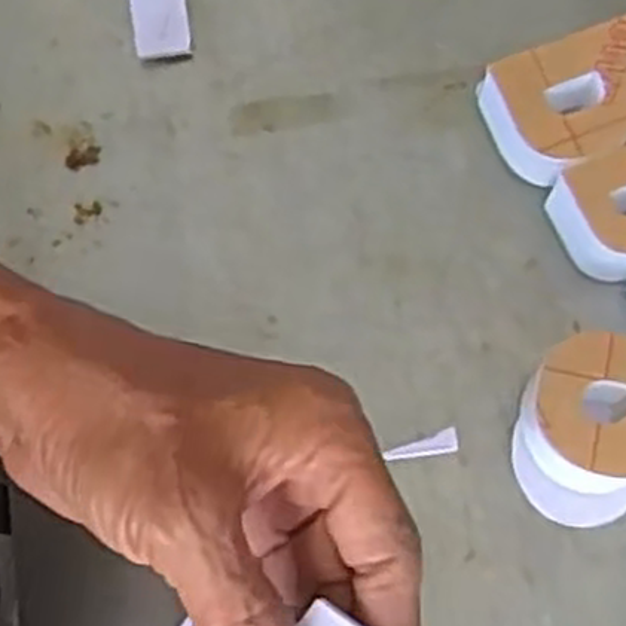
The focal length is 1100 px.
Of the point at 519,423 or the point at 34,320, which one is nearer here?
the point at 34,320

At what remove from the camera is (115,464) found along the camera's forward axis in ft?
0.925

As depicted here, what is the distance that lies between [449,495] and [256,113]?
21.0 cm

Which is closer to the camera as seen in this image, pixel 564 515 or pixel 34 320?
pixel 34 320

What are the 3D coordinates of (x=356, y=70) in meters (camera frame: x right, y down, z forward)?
(0.022, -0.126, 0.562)

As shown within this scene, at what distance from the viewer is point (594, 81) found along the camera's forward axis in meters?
0.514

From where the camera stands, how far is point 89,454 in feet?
0.935

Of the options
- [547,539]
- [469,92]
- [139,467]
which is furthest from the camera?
[469,92]

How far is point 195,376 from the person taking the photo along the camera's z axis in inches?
11.77

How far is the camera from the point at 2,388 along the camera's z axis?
29.9cm

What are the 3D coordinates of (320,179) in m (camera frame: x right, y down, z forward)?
(0.004, -0.067, 0.545)

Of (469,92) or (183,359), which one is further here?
(469,92)

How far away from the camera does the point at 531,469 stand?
506 mm

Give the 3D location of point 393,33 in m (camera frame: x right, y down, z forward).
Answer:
(0.042, -0.147, 0.568)

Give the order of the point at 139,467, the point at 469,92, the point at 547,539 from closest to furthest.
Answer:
the point at 139,467
the point at 547,539
the point at 469,92

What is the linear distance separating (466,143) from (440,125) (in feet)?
0.052

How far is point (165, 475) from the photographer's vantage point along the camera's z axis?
28.2cm

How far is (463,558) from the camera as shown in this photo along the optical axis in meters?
0.503

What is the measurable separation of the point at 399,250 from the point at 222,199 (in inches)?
3.58

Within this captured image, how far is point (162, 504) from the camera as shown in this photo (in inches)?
11.02

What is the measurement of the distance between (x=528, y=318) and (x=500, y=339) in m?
0.018

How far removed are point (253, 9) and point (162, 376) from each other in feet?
1.067

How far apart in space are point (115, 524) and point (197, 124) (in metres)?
0.305
